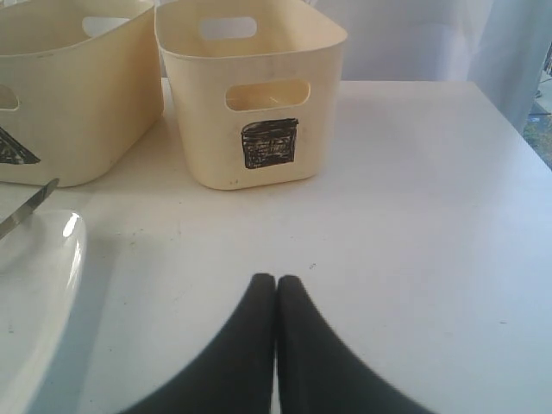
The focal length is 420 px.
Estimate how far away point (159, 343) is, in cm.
30.5
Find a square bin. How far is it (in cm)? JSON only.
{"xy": [260, 113], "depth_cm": 39.7}
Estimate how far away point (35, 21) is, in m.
0.542
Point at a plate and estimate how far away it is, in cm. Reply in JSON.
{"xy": [34, 285], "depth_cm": 34.6}
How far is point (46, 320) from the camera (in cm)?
31.8
